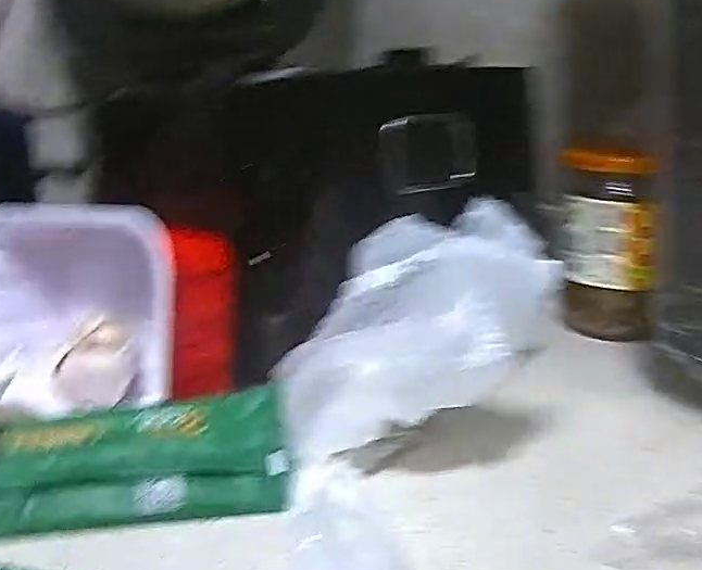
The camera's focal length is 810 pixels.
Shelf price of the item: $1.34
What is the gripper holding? No gripper is visible in the photo, so nothing can be seen being held.
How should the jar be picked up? Grip its sides firmly and keep it upright.
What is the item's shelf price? $1.34
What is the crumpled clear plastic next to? It is next to the end of a green packet on the counter.
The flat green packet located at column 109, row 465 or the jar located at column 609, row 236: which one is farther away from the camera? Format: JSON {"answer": "jar"}
